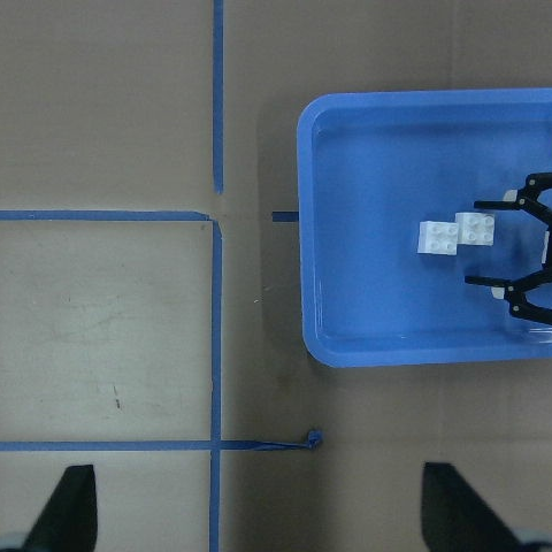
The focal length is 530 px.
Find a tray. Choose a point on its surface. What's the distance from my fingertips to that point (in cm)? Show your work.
Where the fingertips would meet: at (261, 468), depth ~ 16.0 cm
Tray: at (392, 161), depth ~ 54.3 cm
Ahead = object depth - fingertip depth = 54.3 - 16.0 = 38.3 cm
Right of the fingertips ~ 16.2 cm
Down from the fingertips ~ -17.4 cm
Straight-line distance = sqrt(ahead**2 + right**2 + down**2) = sqrt(38.3**2 + 16.2**2 + (-17.4)**2) = 45.1 cm
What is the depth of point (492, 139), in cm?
54.4
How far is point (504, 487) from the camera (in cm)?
56.7
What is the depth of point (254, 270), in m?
0.548
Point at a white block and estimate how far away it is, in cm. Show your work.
Location: (438, 236)
Opposite edges: (418, 236), (456, 240)
Size in the image = sqrt((456 - 418)**2 + (240 - 236)**2) = 38 px
Actual size ~ 3.6 cm
Distance from the camera = focal length * actual size / size in the image = 530 * 3.6 / 38 = 50.2 cm
